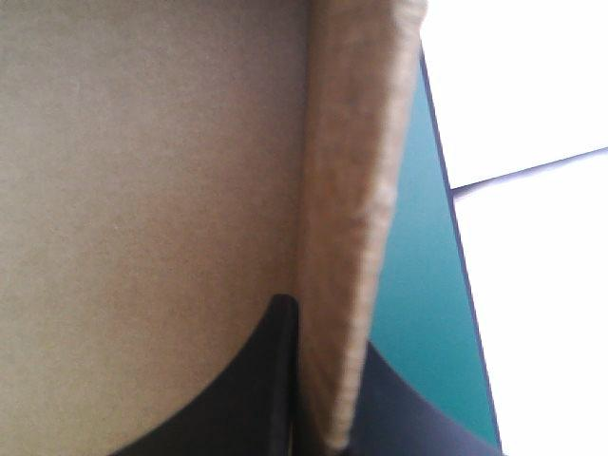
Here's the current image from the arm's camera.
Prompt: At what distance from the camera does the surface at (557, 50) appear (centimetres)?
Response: 20.0 centimetres

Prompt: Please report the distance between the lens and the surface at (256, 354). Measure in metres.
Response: 0.089 metres

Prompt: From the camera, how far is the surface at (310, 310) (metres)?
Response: 0.109 metres

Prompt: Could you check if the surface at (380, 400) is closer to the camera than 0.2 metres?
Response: yes

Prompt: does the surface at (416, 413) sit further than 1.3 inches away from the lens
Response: yes

